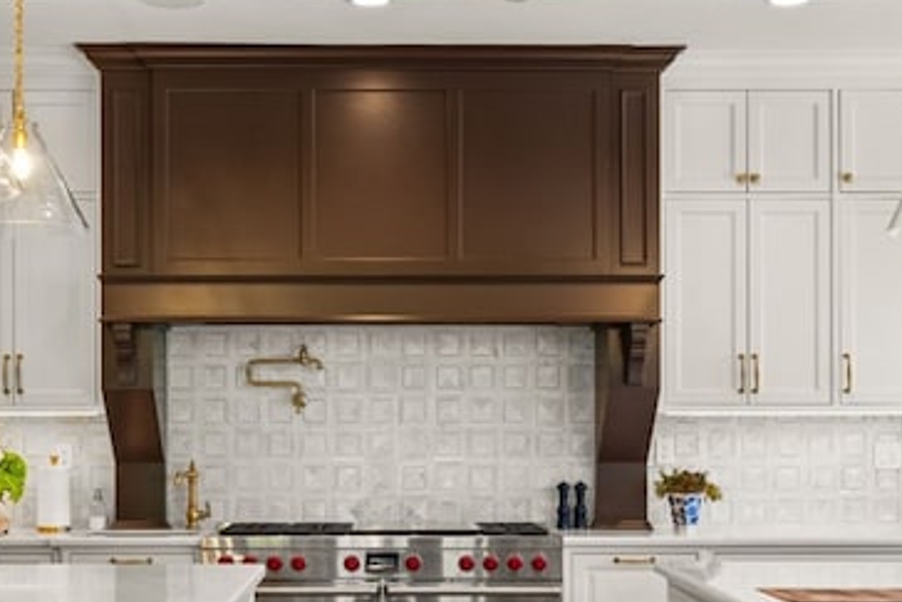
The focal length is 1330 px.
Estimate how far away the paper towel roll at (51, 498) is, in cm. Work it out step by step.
Edge pixels: (53, 453), (52, 533)
Actual size ≈ 33.1 cm
Size in the image = √((53 - 52)² + (533 - 453)²) = 80 px
Depth = focal length × actual size / size in the image = 1330 × 33.1 / 80 = 550.3 cm
